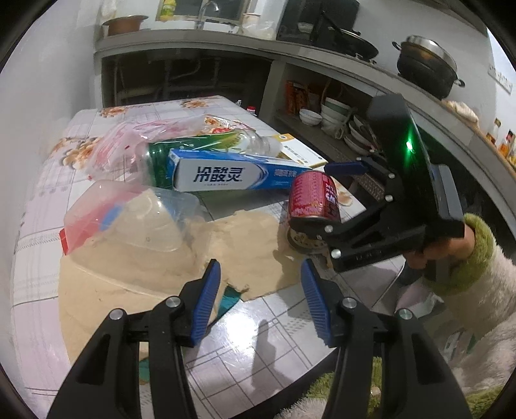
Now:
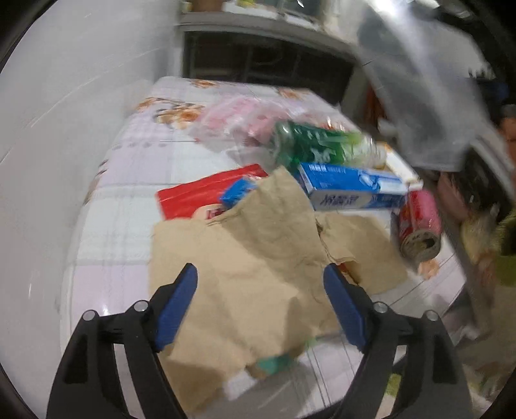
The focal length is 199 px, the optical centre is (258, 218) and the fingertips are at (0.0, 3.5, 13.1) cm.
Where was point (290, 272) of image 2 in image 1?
[159, 283]
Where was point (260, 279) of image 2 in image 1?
[135, 292]
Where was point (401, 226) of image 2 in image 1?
[289, 217]
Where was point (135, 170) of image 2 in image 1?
[42, 218]
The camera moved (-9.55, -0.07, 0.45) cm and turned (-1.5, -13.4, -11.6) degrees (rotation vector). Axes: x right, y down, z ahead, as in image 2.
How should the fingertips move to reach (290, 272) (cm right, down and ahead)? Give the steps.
Same point in image 1: (159, 283)
Lens distortion: too large to triangulate
Depth ≈ 15.9 cm
Right of the camera ≈ 2.6 cm
Down from the camera ≈ 4.5 cm
Offset = (right, down, depth) - fingertips = (2.6, 4.5, 15.9) - (0.0, 3.5, 13.1) = (2.6, 1.0, 2.8) cm
Between the fingers? no
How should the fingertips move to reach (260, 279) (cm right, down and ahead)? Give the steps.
Same point in image 1: (135, 292)
Lens distortion: too large to triangulate
Depth ≈ 14.8 cm
Right of the camera ≈ 0.2 cm
Down from the camera ≈ 4.7 cm
Offset = (right, down, depth) - fingertips = (0.2, 4.7, 14.8) - (0.0, 3.5, 13.1) = (0.2, 1.2, 1.7) cm
Between the fingers? maybe
